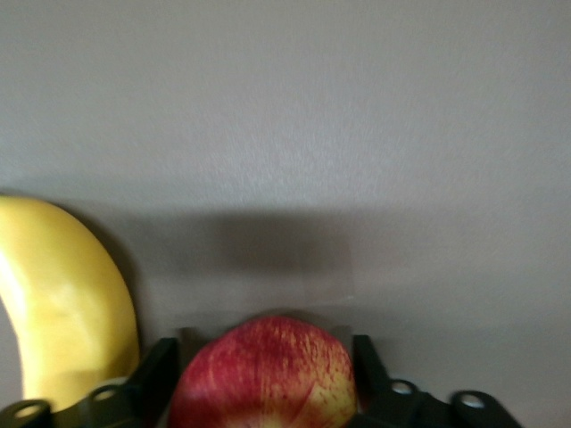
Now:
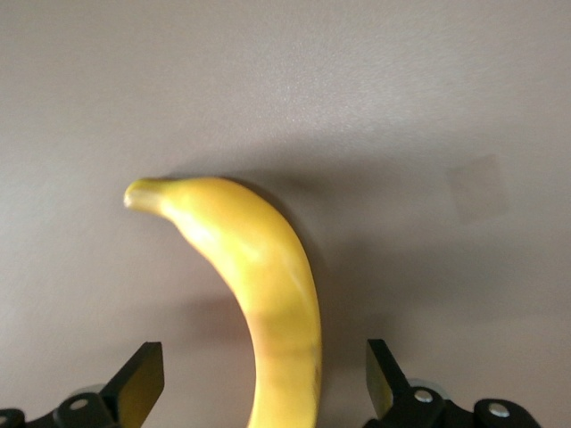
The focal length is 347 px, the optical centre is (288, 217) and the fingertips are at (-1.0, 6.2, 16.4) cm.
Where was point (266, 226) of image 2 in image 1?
[74, 265]
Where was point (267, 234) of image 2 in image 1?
[72, 275]
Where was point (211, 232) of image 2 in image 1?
[6, 257]
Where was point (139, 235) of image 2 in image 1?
out of view
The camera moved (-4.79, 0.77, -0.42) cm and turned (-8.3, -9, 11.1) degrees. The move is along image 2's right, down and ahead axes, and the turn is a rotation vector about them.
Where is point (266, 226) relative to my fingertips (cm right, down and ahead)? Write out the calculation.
Match in image 1: (74, 265)
Lens distortion: small
Without the rotation = (74, 265) rotated by (8.3, 9, -11.1) degrees = (153, 245)
Disparity in x = 153 − 266 = -113 px
Pixels from centre = 153 − 288 = -135 px
Depth = (focal length × move right − pixels from centre × move ahead) / disparity = (347 × (-4.79) − (-135) × (-0.42)) / (-113) = (-1662.13 − 56.7) / (-113) = -1718.83 / (-113) = 15.2 cm
Right of the camera = (x − centre x) × depth / focal length = (266 − 288) × 15.2 / 347 = -1.0 cm
Down from the camera = (y − centre y) × depth / focal length = (226 − 217) × 15.2 / 347 = 0.4 cm
From the fingertips = (right, down, depth) − fingertips = (-1.0, 0.4, 15.2) − (-1.0, 6.2, 16.4) = (0.0, -5.8, -1.2) cm
Would the fingertips close on that exact spot? no
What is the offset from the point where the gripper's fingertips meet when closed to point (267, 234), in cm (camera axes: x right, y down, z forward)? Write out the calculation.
Match in image 1: (72, 275)
Lens distortion: small
Without the rotation = (72, 275) rotated by (8.3, 9, -11.1) degrees = (153, 254)
Disparity in x = 153 − 267 = -114 px
Pixels from centre = 153 − 288 = -135 px
Depth = (focal length × move right − pixels from centre × move ahead) / disparity = (347 × (-4.79) − (-135) × (-0.42)) / (-114) = (-1662.13 − 56.7) / (-114) = -1718.83 / (-114) = 15.1 cm
Right of the camera = (x − centre x) × depth / focal length = (267 − 288) × 15.1 / 347 = -0.9 cm
Down from the camera = (y − centre y) × depth / focal length = (234 − 217) × 15.1 / 347 = 0.7 cm
From the fingertips = (right, down, depth) − fingertips = (-0.9, 0.7, 15.1) − (-1.0, 6.2, 16.4) = (0.1, -5.5, -1.3) cm
Would the fingertips close on that exact spot? no
